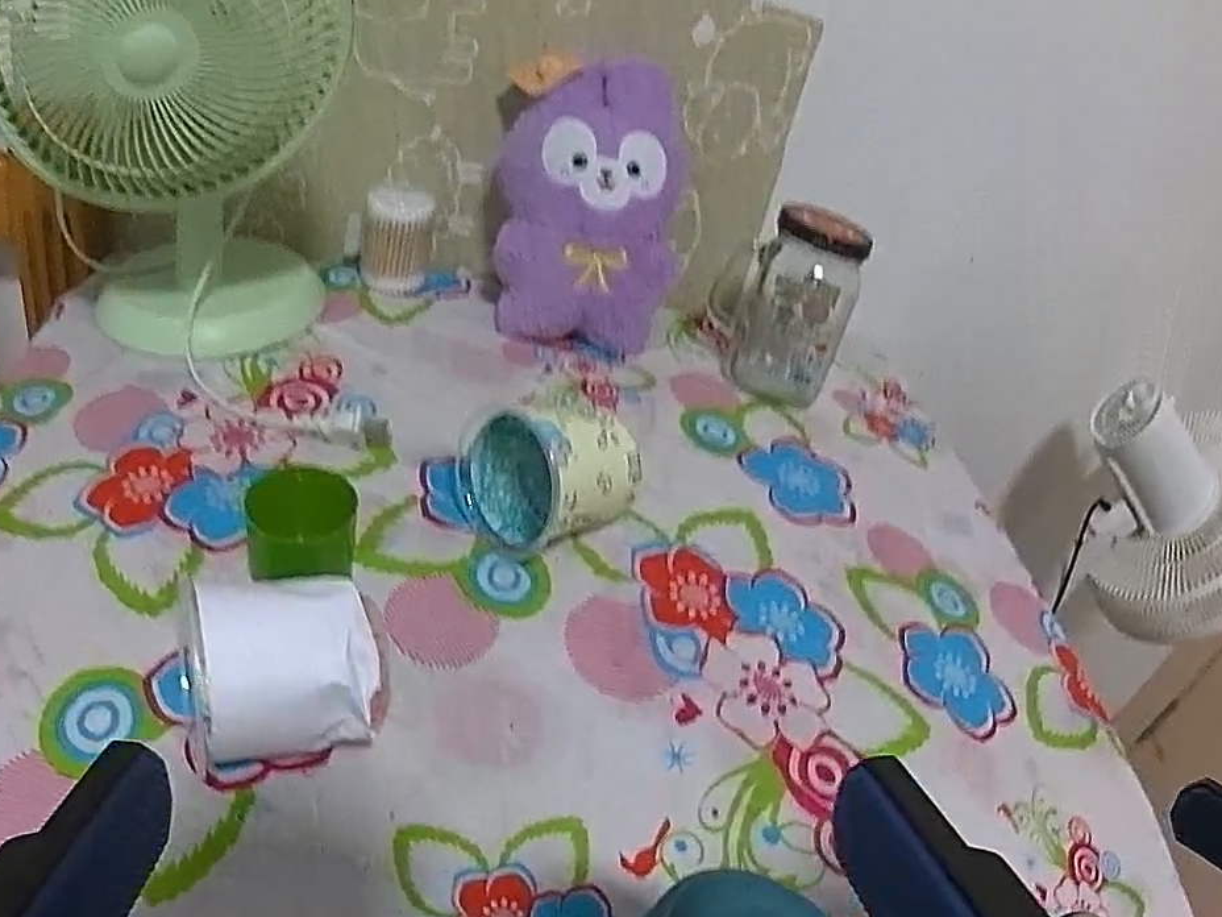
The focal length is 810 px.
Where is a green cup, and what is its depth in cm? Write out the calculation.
Pixel: (302, 526)
Opposite edges: (246, 524), (354, 518)
Apparent span = √((354 - 246)² + (524 - 518)²) = 108 px
True span ≈ 5.0 cm
Distance from the camera = focal length · true span / apparent span = 810 · 5.0 / 108 = 37.5 cm
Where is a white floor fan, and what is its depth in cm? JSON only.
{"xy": [1188, 523], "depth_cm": 61.1}
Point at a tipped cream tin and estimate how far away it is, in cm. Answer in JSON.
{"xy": [549, 477], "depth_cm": 39.8}
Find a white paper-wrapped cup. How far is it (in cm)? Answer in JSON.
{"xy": [286, 675], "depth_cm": 26.7}
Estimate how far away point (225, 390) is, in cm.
48.8
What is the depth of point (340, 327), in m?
0.571
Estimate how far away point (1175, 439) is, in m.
0.587
